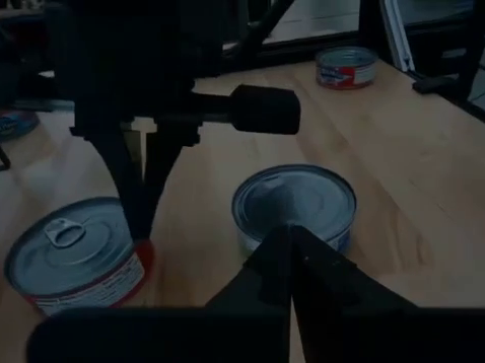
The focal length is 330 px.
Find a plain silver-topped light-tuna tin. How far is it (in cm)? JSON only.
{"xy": [291, 208], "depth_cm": 22.7}
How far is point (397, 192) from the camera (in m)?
0.28
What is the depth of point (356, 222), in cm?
25.4
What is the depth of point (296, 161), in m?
0.33
